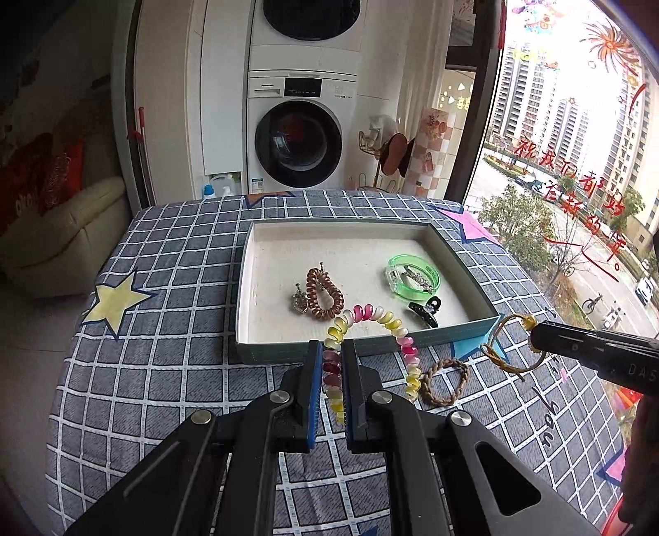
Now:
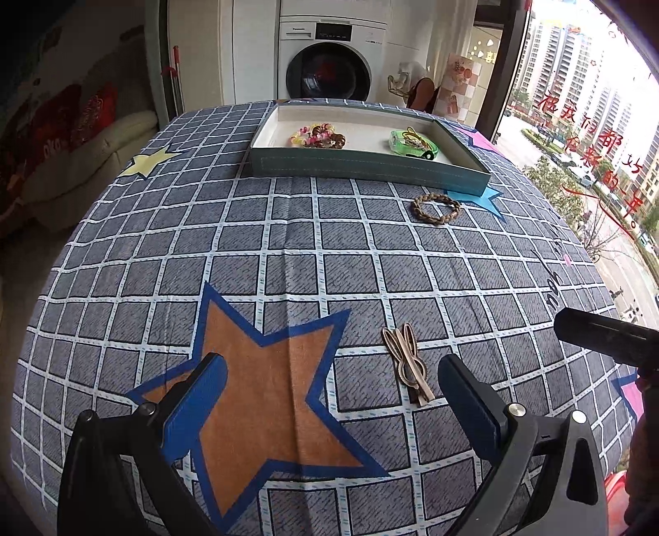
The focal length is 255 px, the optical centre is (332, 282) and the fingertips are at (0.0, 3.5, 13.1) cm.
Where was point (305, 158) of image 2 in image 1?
[302, 350]
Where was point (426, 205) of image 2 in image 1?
[435, 378]
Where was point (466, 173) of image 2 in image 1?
[476, 324]
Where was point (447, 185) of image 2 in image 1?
[454, 338]
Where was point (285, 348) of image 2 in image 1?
out of view
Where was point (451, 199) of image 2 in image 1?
[459, 361]
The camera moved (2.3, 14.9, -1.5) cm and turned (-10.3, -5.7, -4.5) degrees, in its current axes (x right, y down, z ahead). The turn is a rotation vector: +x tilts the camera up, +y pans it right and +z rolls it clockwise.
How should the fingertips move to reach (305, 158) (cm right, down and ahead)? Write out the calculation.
Same point in image 1: (302, 350)
Lens distortion: too large to triangulate
Estimated depth ≈ 24.5 cm
Right of the camera ≈ -2.8 cm
Down from the camera ≈ -13.0 cm
Offset = (right, down, depth) - fingertips = (-2.8, -13.0, 24.5) - (0.0, 3.5, 13.1) = (-2.8, -16.5, 11.4) cm
Between the fingers? no
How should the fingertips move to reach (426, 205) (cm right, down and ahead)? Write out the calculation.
Same point in image 1: (435, 378)
Lens distortion: too large to triangulate
Estimated depth ≈ 25.5 cm
Right of the camera ≈ 10.2 cm
Down from the camera ≈ -8.4 cm
Offset = (right, down, depth) - fingertips = (10.2, -8.4, 25.5) - (0.0, 3.5, 13.1) = (10.2, -11.9, 12.4) cm
Between the fingers? no
